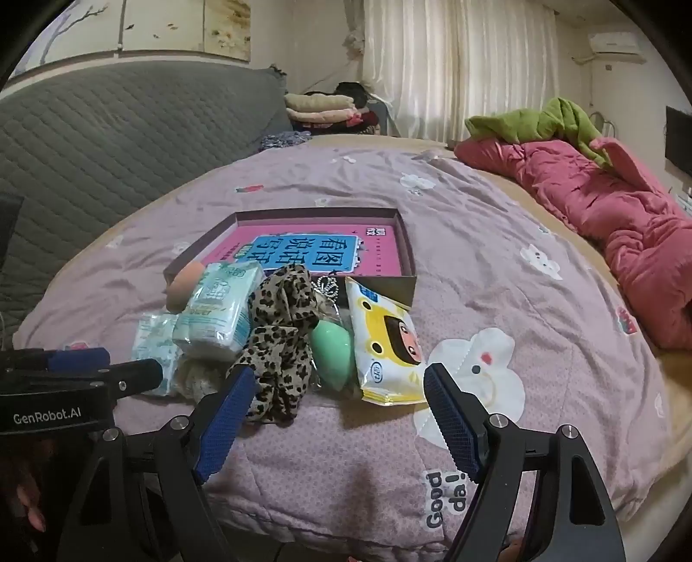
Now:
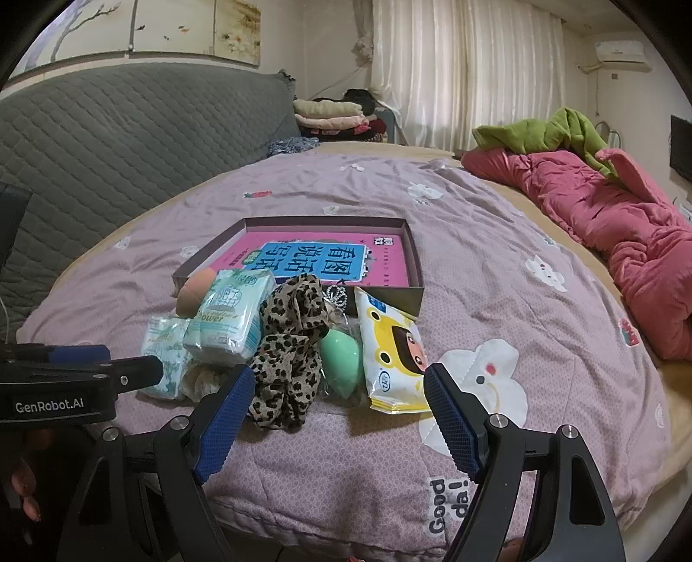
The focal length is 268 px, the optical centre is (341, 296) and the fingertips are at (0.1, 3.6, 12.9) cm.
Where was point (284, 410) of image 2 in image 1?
[275, 404]
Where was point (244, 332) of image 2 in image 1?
[232, 325]
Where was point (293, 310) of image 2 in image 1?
[282, 301]
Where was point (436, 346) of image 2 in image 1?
[430, 336]
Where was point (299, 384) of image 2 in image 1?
[290, 377]
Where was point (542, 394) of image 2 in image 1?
[539, 384]
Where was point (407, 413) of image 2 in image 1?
[401, 405]
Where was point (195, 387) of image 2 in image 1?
[187, 383]
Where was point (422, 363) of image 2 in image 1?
[416, 353]
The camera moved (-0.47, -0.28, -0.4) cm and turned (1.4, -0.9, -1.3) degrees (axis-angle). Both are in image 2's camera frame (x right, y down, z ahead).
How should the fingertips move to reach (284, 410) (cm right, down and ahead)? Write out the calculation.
Same point in image 1: (275, 404)
Lens distortion: small
Without the rotation = (275, 404) rotated by (-1.4, 0.9, 1.3) degrees = (276, 410)
Shift in x = 276 - 284 = -8 px, too small to triangulate
Depth by eye ~ 17.2 cm
Right of the camera ~ -4.0 cm
Down from the camera ~ 8.0 cm
From the fingertips = (right, down, depth) - fingertips = (-4.0, 8.0, 17.2) - (0.1, 3.6, 12.9) = (-4.1, 4.4, 4.3) cm
If I closed now, would that point be between the fingertips? no
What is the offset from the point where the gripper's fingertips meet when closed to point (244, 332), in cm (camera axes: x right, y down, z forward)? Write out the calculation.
Same point in image 1: (232, 325)
Lens distortion: small
Without the rotation = (232, 325) rotated by (-1.4, 0.9, 1.3) degrees = (236, 329)
Shift in x = 236 - 244 = -8 px, too small to triangulate
Depth by eye ~ 17.2 cm
Right of the camera ~ -6.6 cm
Down from the camera ~ 2.5 cm
From the fingertips = (right, down, depth) - fingertips = (-6.6, 2.5, 17.2) - (0.1, 3.6, 12.9) = (-6.7, -1.1, 4.3) cm
If I closed now, would that point be between the fingertips? no
